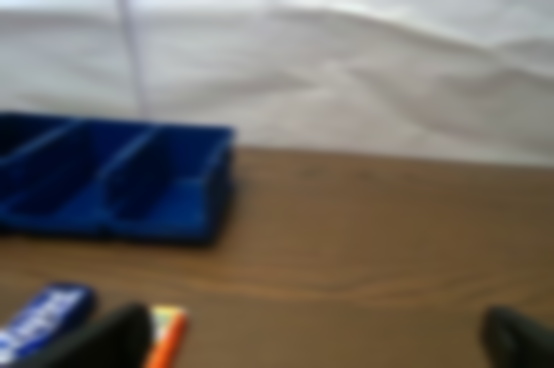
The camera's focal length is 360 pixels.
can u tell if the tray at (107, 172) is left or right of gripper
Left

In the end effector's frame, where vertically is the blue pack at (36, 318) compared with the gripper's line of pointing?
12.5 cm down

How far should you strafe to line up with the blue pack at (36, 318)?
21.0 cm left

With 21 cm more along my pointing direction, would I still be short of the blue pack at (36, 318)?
No

